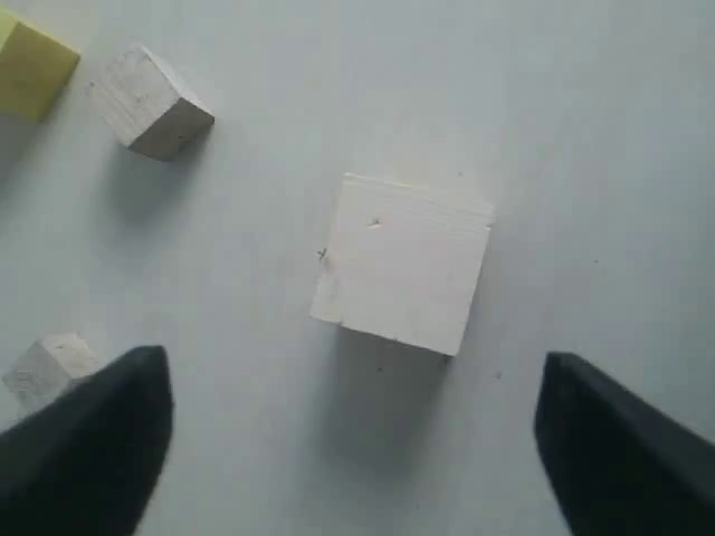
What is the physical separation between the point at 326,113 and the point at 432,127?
7.3 centimetres

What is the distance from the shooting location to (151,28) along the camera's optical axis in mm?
402

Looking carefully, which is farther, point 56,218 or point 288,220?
point 56,218

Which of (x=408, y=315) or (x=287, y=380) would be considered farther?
(x=287, y=380)

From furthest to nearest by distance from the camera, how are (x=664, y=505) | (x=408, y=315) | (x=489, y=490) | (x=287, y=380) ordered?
(x=287, y=380) > (x=489, y=490) > (x=408, y=315) > (x=664, y=505)

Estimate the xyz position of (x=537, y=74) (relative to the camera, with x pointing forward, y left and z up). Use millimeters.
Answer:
(348, -115, 106)

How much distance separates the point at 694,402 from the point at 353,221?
0.745ft

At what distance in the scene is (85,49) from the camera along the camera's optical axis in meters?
0.41

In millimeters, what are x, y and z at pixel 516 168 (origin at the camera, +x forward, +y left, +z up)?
(348, -102, 47)

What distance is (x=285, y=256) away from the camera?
37.6cm

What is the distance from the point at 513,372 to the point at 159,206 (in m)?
0.27

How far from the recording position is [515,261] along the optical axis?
346 mm

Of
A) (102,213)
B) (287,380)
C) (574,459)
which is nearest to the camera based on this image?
(574,459)

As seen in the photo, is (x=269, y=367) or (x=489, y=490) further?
(x=269, y=367)

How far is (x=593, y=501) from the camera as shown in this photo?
0.10m

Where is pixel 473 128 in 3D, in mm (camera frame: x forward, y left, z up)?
(355, -76, 73)

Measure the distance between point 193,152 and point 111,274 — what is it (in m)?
0.11

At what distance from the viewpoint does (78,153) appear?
0.41 meters

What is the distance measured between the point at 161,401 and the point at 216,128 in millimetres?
305

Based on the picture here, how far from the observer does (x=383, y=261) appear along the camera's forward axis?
0.929ft

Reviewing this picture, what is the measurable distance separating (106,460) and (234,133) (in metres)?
0.32

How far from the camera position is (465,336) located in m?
0.35

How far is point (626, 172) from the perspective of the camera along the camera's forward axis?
336 mm
